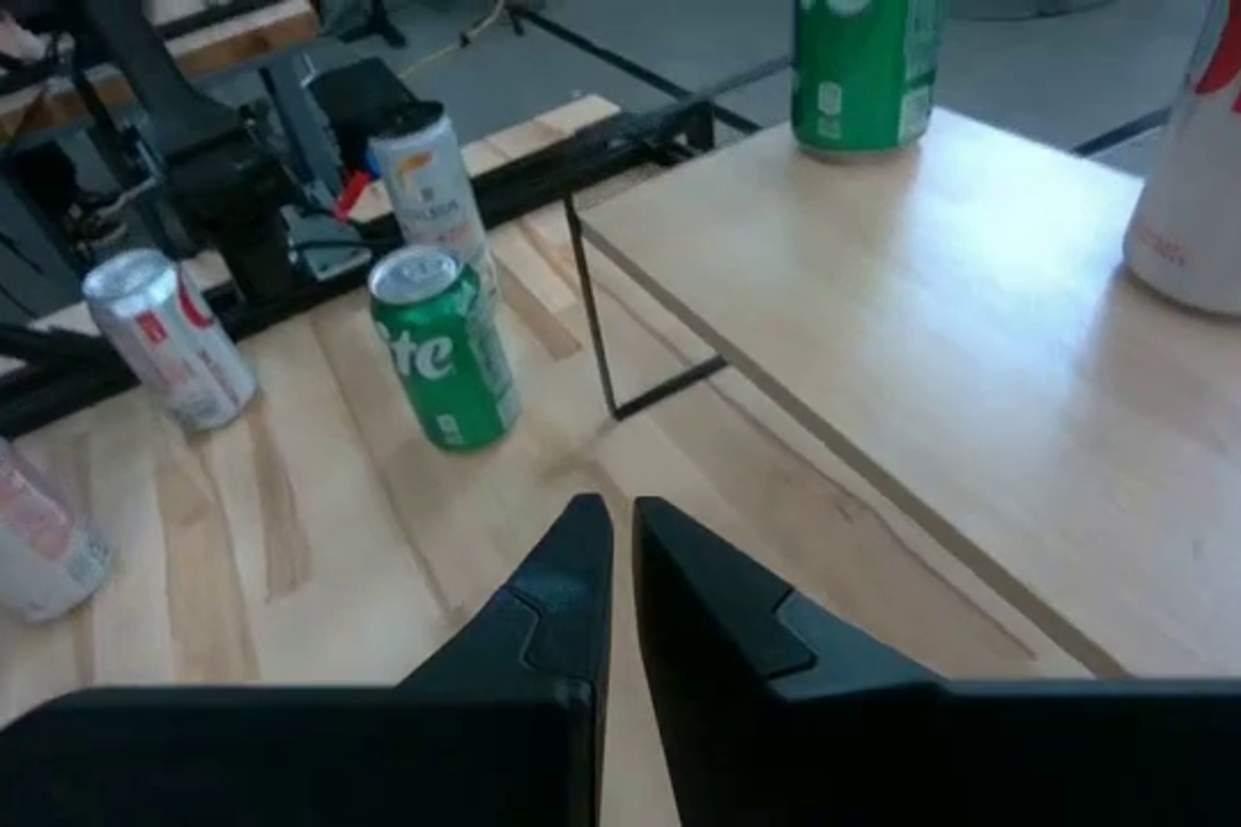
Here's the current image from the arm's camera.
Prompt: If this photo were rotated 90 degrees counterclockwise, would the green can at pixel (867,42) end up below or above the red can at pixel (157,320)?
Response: Above.

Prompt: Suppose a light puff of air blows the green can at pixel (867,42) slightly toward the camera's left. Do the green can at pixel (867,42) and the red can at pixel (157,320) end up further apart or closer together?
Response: Closer together.

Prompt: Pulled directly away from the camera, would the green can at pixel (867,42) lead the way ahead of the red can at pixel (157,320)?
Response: No.

